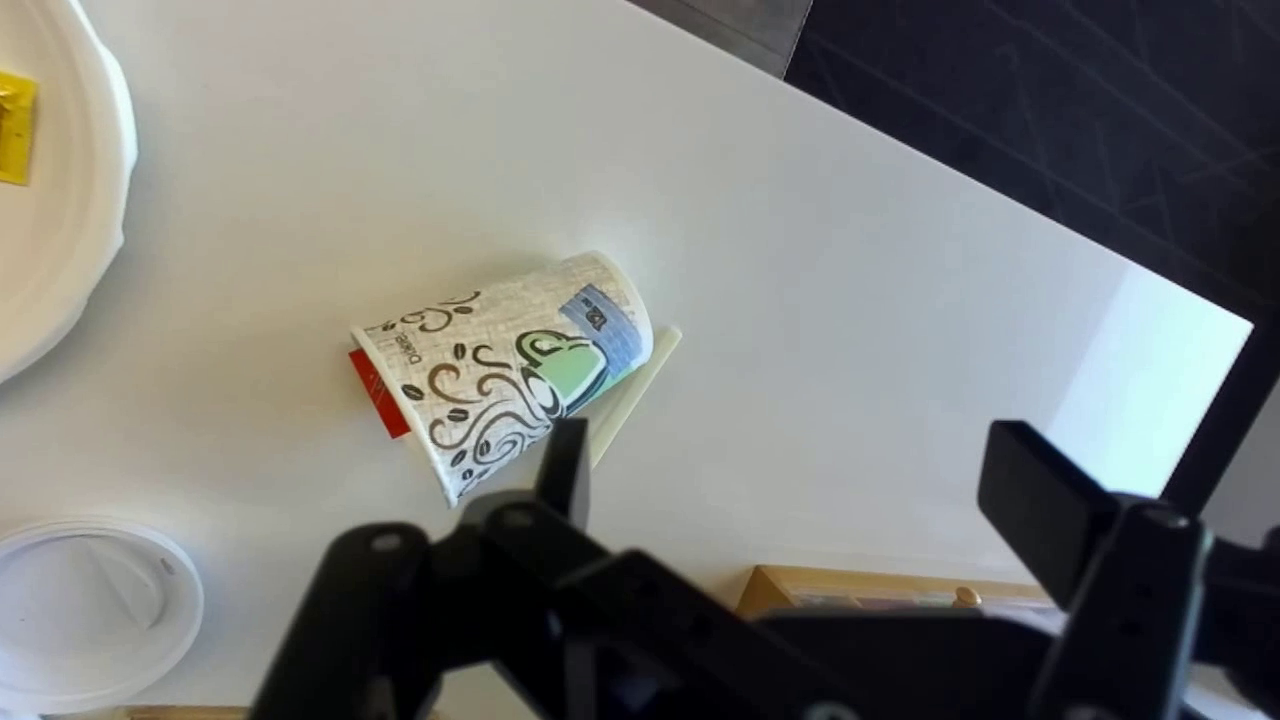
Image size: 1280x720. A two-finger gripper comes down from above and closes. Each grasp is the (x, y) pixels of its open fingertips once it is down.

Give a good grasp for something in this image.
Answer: [[478, 267], [560, 420]]

